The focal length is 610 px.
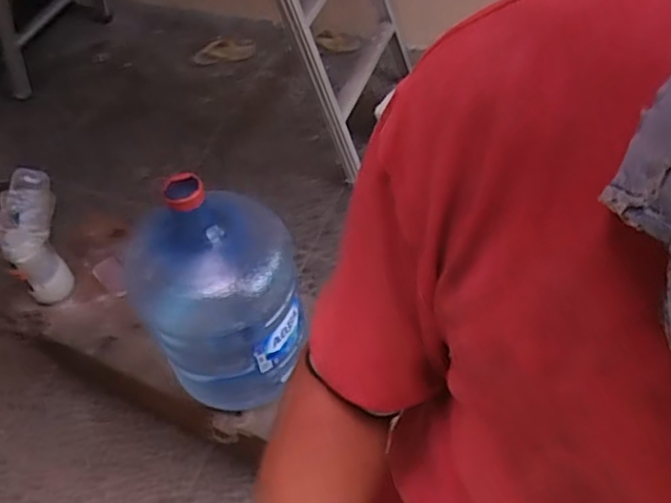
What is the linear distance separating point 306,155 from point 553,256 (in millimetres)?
1773

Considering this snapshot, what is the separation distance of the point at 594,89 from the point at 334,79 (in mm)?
2141

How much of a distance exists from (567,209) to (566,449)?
0.292ft

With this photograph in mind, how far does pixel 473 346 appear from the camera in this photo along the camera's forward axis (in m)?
0.255

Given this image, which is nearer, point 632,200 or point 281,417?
point 632,200

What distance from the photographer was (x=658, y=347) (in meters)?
0.195

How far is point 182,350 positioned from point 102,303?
1.512ft

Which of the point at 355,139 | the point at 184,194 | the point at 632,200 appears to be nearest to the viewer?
the point at 632,200

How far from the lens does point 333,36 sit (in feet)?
7.176

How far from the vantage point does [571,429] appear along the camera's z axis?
221 mm

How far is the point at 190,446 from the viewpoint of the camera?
1.464 meters

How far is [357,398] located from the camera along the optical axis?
0.405m

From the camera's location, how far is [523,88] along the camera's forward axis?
0.211m

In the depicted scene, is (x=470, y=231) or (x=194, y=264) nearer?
(x=470, y=231)

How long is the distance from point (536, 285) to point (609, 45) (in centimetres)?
8.6

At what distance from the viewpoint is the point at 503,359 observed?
0.241 metres

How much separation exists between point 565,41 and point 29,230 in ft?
3.938

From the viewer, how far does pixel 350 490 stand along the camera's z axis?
1.271 feet

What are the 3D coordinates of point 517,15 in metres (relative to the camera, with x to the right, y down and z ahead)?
(0.064, -0.083, 0.215)

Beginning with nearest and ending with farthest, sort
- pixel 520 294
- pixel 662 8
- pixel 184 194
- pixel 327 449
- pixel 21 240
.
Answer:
1. pixel 662 8
2. pixel 520 294
3. pixel 327 449
4. pixel 184 194
5. pixel 21 240

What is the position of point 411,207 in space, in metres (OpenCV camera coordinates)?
(0.033, -0.019, 0.262)

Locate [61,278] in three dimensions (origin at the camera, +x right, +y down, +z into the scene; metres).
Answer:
(-0.571, 0.055, 1.286)

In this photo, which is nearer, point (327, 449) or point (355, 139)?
point (327, 449)
